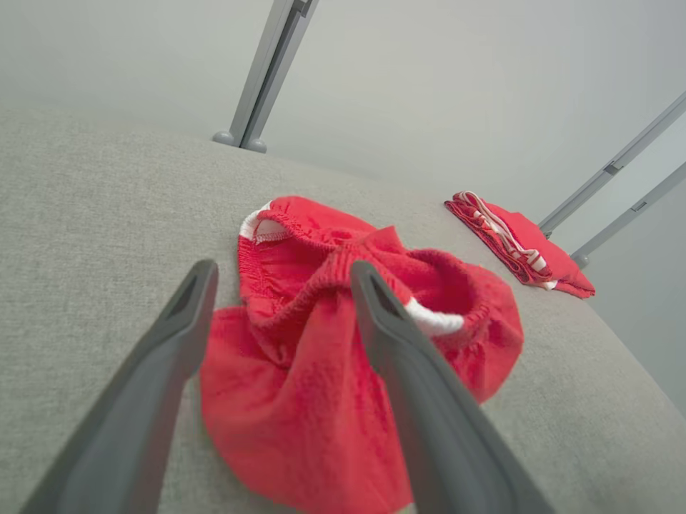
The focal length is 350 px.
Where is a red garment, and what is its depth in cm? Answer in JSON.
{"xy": [542, 265], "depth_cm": 41.5}
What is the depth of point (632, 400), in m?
0.355
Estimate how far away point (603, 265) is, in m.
1.000
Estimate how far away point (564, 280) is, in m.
0.475
